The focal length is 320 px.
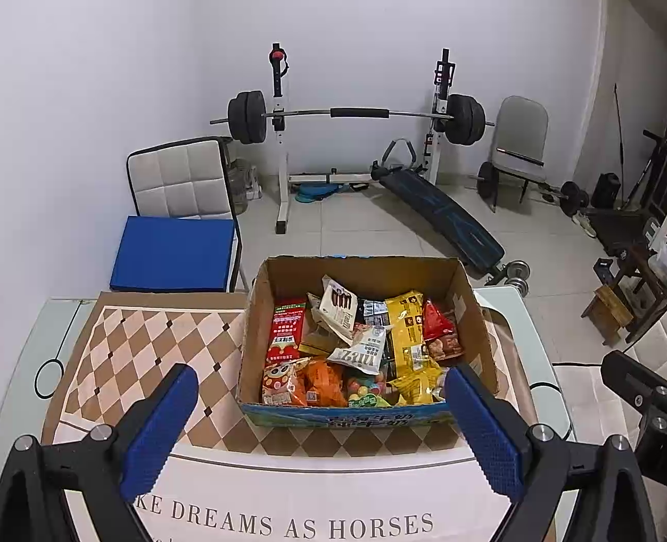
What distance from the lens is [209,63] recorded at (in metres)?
1.355

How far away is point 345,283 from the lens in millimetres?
511

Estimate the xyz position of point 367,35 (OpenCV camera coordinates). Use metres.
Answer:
(0.188, -1.208, 1.319)

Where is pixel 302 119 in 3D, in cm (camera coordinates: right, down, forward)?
(-17.1, -86.0, 167.7)

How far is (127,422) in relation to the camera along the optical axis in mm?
71

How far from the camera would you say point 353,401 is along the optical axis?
0.393m

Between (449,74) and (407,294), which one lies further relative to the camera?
(449,74)

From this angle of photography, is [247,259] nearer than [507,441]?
No

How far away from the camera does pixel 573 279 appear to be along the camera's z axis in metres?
1.463

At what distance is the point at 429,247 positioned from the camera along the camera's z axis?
1.633 metres

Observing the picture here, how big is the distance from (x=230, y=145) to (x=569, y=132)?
2.249 metres

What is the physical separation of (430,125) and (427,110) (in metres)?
0.101

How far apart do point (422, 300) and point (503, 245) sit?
1.422 meters

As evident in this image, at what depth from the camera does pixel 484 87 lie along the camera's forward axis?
1.498m

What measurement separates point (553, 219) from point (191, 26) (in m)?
2.507

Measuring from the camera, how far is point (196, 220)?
3.209 ft

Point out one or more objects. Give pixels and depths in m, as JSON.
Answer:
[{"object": "red packet", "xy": [287, 332], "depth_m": 0.480}, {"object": "long yellow packet", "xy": [408, 332], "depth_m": 0.456}, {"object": "snacks", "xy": [359, 347], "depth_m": 0.425}, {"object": "cardboard box", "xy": [347, 414], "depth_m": 0.334}, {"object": "checkered cloth", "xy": [152, 337], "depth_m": 0.489}, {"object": "white packet", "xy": [341, 308], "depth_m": 0.459}]

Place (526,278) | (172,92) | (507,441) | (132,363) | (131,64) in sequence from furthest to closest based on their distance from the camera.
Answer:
(526,278) → (172,92) → (131,64) → (132,363) → (507,441)
